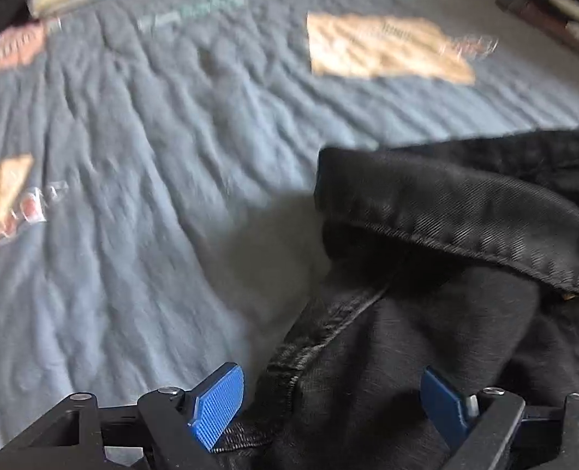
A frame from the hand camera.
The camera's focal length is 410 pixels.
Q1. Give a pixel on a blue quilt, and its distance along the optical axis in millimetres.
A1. column 113, row 175, 315 millimeters

